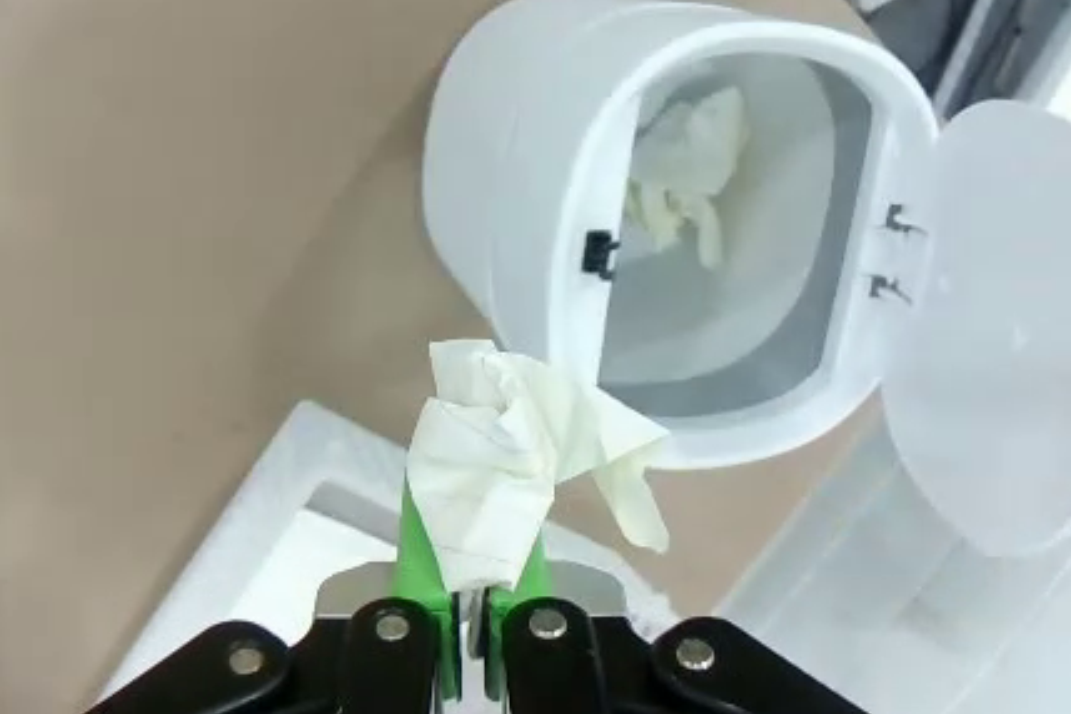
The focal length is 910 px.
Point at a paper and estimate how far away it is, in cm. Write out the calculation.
Location: (682, 161)
Edge pixels: (670, 245), (698, 103)
Size in pixels = √((698 - 670)² + (245 - 103)²) = 145 px
Physical size ≈ 5.8 cm
Depth = focal length · physical size / size in pixels = 910 · 5.8 / 145 = 36.4 cm
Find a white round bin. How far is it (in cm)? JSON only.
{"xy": [755, 350], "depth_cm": 31.5}
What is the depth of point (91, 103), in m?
0.302
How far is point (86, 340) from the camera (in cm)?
32.9
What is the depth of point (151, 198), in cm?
32.0
